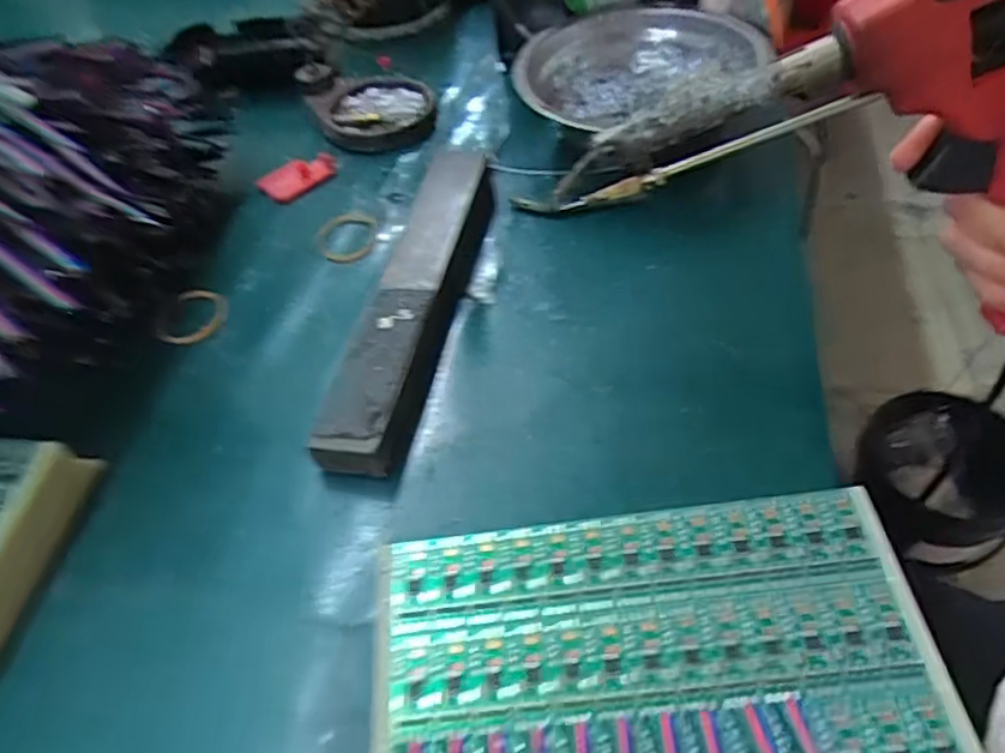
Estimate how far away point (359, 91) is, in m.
0.445
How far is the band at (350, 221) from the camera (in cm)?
37.2
